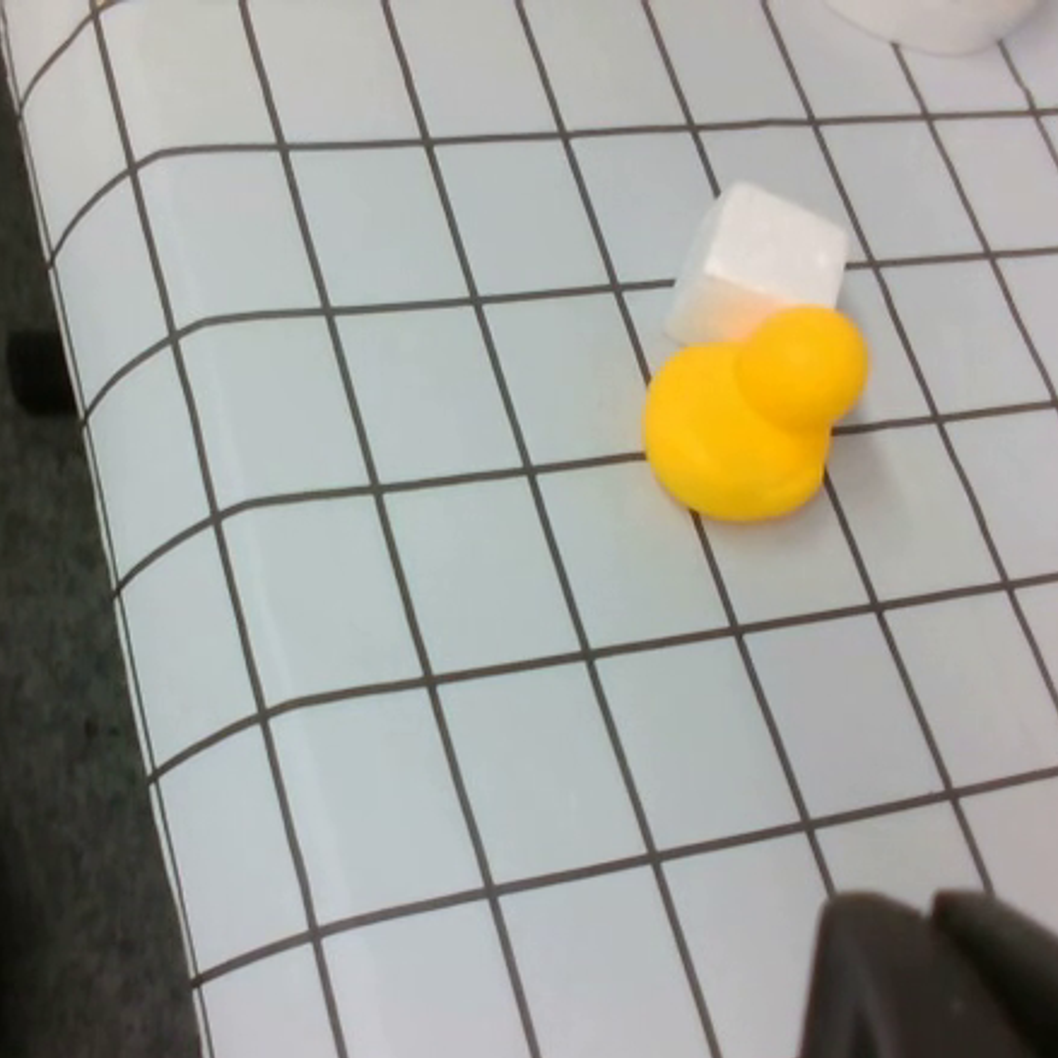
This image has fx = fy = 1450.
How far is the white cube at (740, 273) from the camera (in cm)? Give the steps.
Actual size: about 3.5 cm
Endpoints: (690, 251), (811, 305)
Apparent size = sqrt((811 - 690)^2 + (305 - 251)^2) = 133 px
Distance = focal length * actual size / apparent size = 1450 * 3.5 / 133 = 38.2 cm
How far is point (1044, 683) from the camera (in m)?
0.39
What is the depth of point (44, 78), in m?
0.41
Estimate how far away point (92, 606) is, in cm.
102.6
